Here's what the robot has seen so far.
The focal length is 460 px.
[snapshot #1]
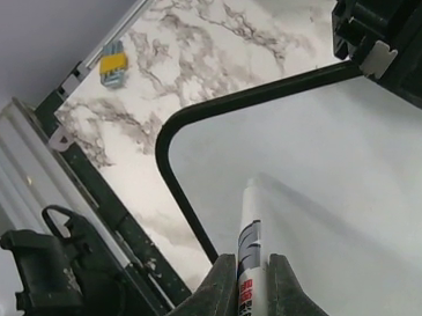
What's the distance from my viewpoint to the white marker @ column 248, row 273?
Looks like 12 cm.

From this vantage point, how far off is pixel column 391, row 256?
I'd say 20 cm.

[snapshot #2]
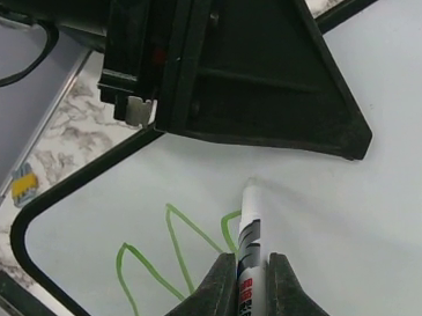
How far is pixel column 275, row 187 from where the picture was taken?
About 20 cm.

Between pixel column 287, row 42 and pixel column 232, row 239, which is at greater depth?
That would be pixel column 232, row 239.

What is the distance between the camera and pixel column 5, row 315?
Pixel column 5, row 315 sits about 53 cm away.

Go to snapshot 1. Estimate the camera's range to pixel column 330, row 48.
Estimated at 44 cm.

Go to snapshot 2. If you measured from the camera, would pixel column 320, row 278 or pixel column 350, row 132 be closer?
That's pixel column 350, row 132.

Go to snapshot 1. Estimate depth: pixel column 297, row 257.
It's about 21 cm away.

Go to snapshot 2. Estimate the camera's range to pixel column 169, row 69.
About 15 cm.

